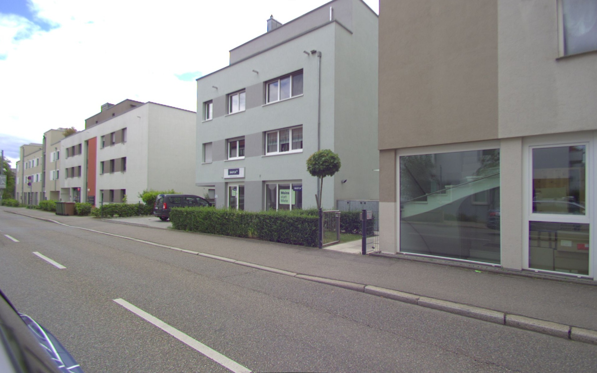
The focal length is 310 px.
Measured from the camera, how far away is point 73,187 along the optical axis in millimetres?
41054

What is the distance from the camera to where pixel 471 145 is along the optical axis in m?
6.62

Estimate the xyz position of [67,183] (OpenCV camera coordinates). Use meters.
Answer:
(-31.66, -0.25, 43.33)

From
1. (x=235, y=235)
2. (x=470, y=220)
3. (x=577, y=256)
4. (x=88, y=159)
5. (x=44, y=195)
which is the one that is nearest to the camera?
(x=577, y=256)

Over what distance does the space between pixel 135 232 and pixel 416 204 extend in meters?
11.7

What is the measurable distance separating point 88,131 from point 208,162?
26.0m

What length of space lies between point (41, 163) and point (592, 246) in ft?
232

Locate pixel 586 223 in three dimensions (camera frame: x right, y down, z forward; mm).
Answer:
(5297, 669, 5611)

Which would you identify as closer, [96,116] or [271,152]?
[271,152]

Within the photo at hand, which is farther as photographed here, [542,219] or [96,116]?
[96,116]

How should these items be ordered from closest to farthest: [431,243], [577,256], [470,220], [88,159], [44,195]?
[577,256]
[431,243]
[470,220]
[88,159]
[44,195]

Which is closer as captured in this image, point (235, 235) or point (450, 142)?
point (450, 142)

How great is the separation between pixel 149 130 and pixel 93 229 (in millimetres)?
13404

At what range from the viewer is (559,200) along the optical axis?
5745 mm

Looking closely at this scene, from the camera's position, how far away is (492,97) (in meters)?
6.25

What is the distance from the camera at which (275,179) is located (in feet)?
53.7

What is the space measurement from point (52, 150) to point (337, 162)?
56617 millimetres

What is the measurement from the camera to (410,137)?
727 cm

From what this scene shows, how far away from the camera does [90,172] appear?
36590 mm

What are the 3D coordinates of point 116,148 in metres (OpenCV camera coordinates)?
(-18.10, -3.63, 31.56)

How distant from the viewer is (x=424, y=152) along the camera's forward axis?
7234 millimetres

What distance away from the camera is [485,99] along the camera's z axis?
6.36 meters

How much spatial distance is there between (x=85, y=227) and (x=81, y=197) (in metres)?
26.8
